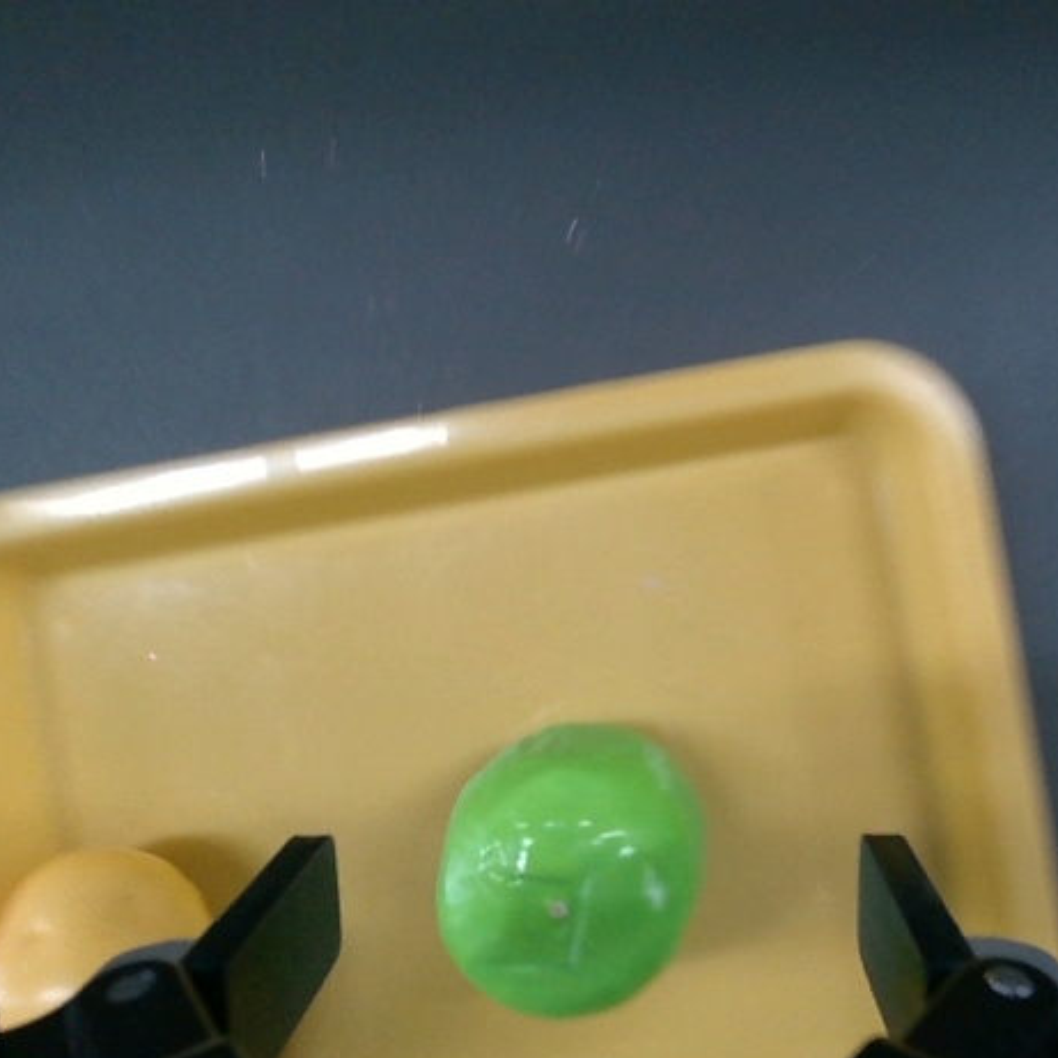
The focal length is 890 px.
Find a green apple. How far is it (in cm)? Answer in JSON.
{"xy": [572, 868], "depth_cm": 22.0}
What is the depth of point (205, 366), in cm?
29.2
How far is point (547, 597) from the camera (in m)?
0.290
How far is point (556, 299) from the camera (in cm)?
29.2
